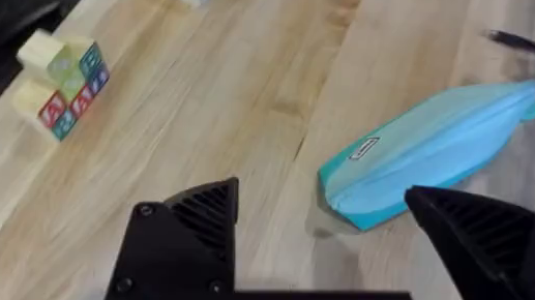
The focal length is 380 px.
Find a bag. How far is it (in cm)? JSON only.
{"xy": [428, 150], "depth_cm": 31.3}
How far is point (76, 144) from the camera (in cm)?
39.4
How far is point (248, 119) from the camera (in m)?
0.418
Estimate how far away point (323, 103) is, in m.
0.433
